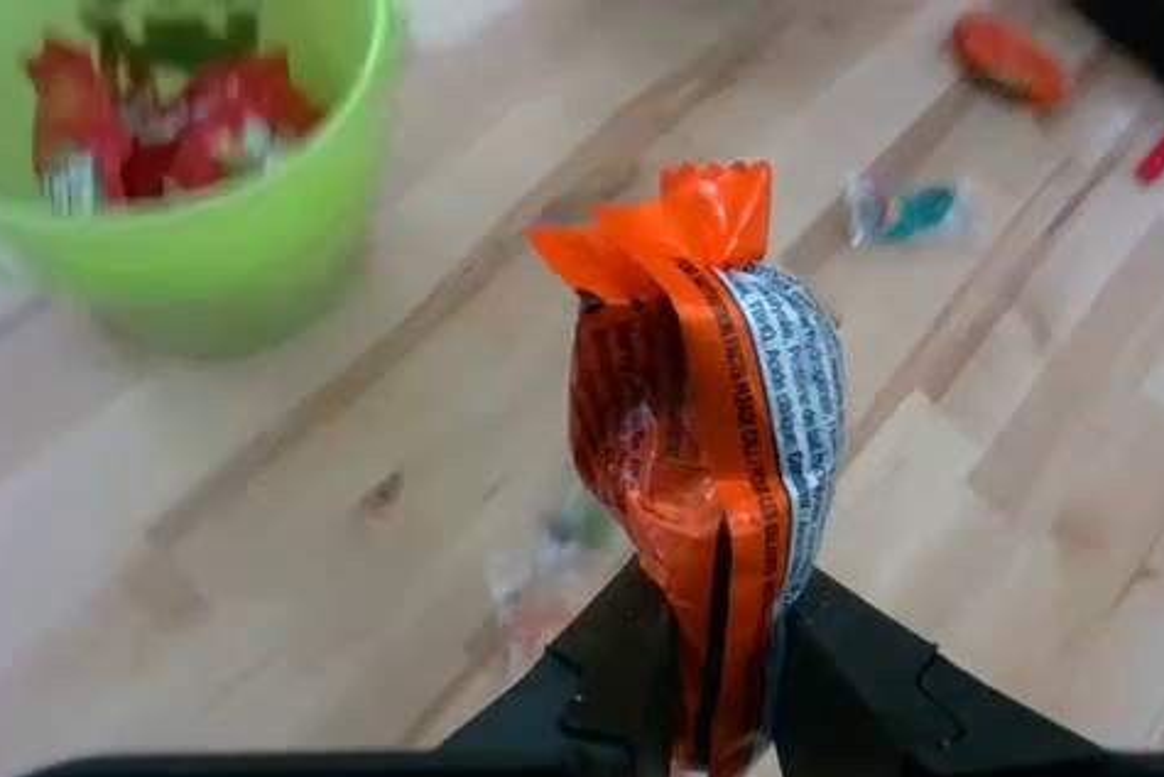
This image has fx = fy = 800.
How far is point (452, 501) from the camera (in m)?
0.301
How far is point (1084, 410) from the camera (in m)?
0.380
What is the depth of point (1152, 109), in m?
0.457
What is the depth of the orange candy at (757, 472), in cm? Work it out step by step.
Actual size ~ 2.6 cm
Edge pixels: (614, 515), (842, 448)
Size in the image = sqrt((842 - 614)**2 + (515 - 448)**2) = 238 px
Depth = focal length * actual size / size in the image = 800 * 2.6 / 238 = 8.7 cm
